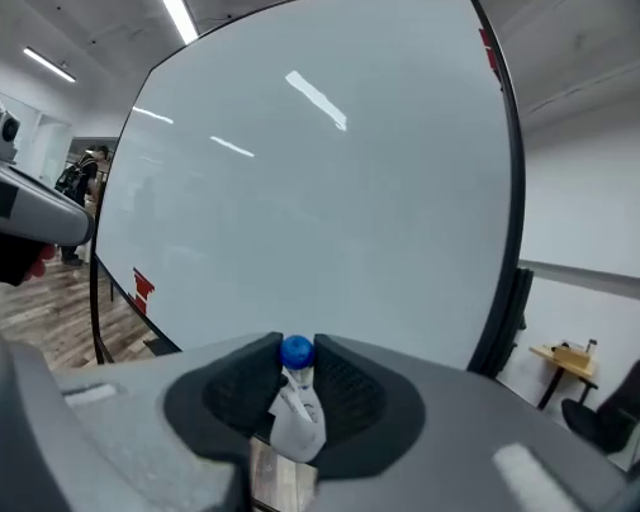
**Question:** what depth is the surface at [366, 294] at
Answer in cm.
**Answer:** about 23.2 cm

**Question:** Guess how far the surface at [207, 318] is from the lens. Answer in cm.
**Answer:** about 30.2 cm

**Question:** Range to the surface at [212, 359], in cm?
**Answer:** about 6.5 cm

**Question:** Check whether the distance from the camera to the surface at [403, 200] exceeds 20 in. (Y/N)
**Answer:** N

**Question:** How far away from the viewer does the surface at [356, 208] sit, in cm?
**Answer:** about 23.2 cm

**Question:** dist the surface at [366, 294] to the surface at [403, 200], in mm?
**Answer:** about 121 mm

